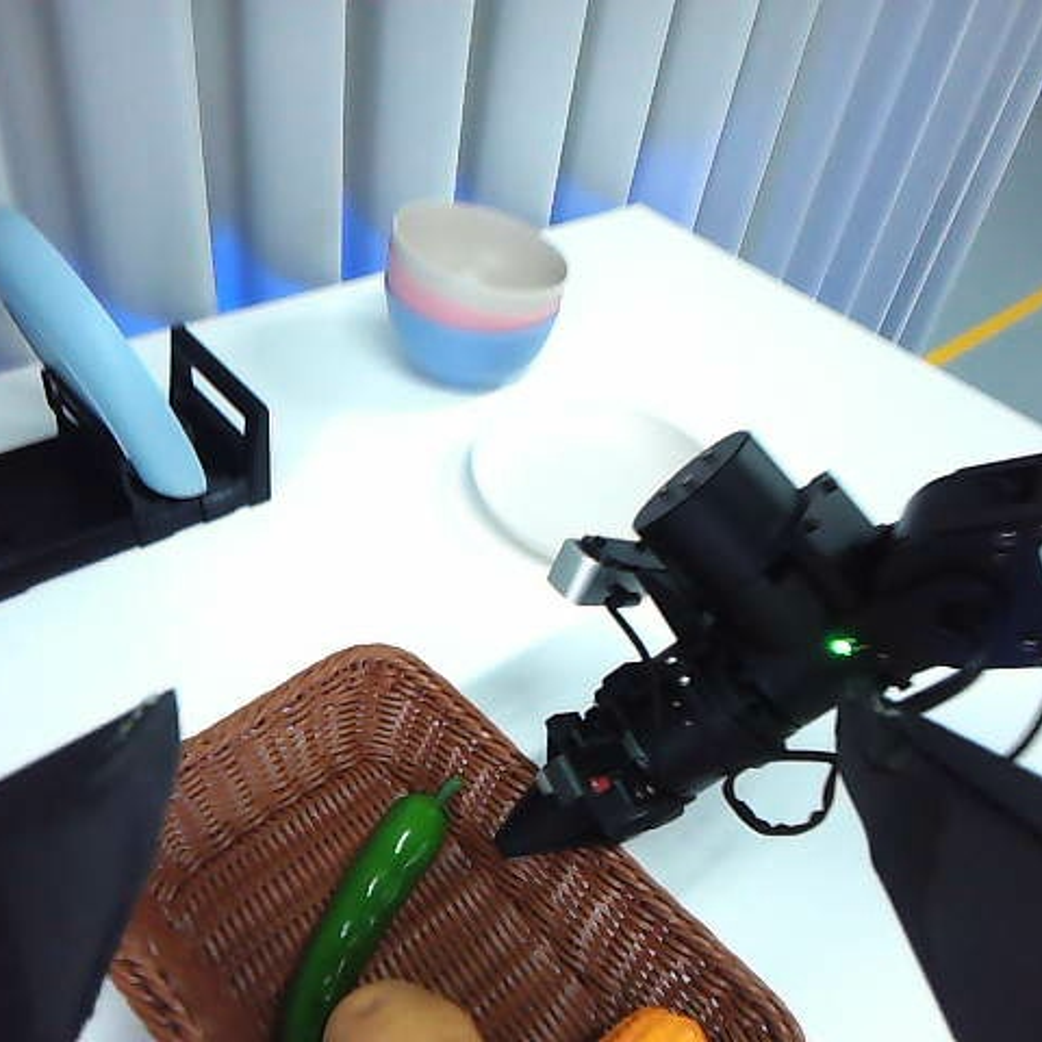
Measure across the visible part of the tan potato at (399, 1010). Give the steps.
Physical size ≈ 5.0 cm
Edges: (335, 1010), (463, 1010)
Size in the image = 463 - 335 = 128 px
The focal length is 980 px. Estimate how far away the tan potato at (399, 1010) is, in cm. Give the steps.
Depth = focal length * physical size / size in the image = 980 * 5.0 / 128 = 38.3 cm
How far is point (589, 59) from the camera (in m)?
1.00
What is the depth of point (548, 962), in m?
0.47
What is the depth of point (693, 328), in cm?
99.7
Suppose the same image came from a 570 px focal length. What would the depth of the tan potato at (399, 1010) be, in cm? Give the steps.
Depth = focal length * physical size / size in the image = 570 * 5.0 / 128 = 22.3 cm
